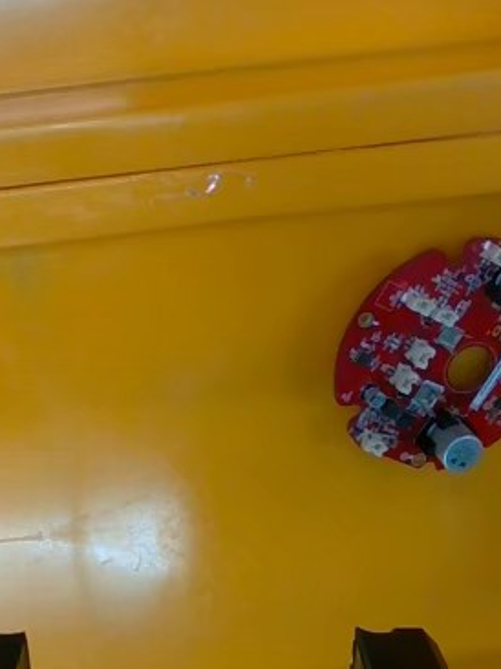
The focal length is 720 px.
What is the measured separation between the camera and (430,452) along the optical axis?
0.912ft

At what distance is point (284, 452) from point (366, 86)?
15.4cm

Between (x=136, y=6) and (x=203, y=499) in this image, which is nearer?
(x=136, y=6)

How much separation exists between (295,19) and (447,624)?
0.867 ft

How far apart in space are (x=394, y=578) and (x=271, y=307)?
13.9cm

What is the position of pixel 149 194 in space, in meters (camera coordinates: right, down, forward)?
(-0.026, -0.036, 0.182)

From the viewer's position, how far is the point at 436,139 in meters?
0.185

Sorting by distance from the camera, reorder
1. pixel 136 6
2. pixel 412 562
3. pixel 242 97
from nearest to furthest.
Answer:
pixel 242 97, pixel 136 6, pixel 412 562

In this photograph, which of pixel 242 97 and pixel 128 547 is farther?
pixel 128 547

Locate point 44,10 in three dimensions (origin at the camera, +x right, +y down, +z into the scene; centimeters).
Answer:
(-6.5, -10.3, 22.0)

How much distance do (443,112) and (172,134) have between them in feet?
0.224

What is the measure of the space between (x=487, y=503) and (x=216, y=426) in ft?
0.395

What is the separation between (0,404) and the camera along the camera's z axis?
26.7cm

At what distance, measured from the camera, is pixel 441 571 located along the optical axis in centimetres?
32.0

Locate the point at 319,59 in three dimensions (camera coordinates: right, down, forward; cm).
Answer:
(2.2, -9.0, 23.5)

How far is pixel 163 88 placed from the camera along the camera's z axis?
0.728 ft

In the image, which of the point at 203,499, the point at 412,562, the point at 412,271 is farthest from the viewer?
the point at 412,562

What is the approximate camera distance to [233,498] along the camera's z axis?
0.294m

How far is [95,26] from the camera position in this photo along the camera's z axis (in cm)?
22.3

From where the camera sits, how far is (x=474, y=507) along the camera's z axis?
30.9 cm

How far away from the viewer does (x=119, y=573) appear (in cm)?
30.3

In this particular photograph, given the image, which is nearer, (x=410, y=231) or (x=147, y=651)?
(x=410, y=231)

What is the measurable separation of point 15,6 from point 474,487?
0.251 m
